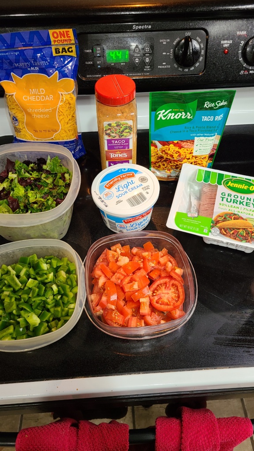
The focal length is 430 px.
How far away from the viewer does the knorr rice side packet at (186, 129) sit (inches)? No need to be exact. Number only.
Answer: 32
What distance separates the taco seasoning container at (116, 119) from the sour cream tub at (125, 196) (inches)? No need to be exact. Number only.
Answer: 6
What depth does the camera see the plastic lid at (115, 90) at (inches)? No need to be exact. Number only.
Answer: 29
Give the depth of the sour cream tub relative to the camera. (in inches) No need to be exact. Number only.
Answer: 30
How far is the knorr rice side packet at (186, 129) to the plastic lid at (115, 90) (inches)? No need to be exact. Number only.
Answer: 6
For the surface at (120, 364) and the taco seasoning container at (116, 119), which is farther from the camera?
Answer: taco seasoning container at (116, 119)
